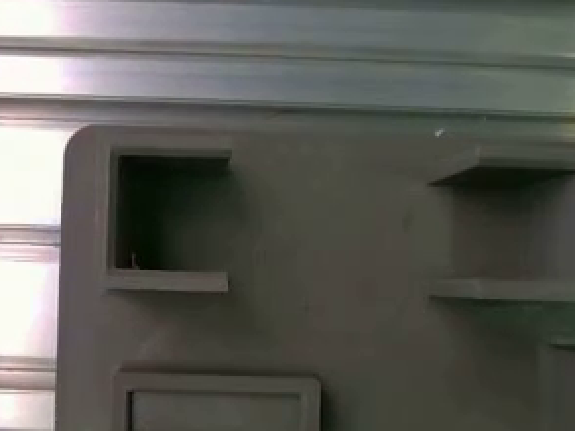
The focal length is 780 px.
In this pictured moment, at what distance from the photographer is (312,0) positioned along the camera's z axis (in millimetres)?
246

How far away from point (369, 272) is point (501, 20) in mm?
90

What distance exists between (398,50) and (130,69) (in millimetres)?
83

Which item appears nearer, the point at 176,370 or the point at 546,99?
the point at 176,370

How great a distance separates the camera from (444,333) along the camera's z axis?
0.24 m

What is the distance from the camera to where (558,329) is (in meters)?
0.24

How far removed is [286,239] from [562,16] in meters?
0.11

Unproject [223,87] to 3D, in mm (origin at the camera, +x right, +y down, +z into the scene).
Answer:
(-20, -39, 240)

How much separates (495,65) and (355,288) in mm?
83

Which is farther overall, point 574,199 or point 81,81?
point 81,81

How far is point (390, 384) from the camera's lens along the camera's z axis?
23.2 cm

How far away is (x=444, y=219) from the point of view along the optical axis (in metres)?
0.24

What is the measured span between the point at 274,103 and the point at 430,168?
0.05 m

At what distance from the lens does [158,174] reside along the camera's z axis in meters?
0.22

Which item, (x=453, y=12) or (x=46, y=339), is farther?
(x=453, y=12)

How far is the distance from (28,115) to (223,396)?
0.10 m

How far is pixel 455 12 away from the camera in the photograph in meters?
0.25

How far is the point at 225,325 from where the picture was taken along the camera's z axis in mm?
227

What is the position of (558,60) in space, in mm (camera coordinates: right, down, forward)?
(83, -48, 254)

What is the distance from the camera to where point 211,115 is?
23.9 centimetres

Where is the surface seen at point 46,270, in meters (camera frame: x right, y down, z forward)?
(-0.073, 0.017, 0.229)
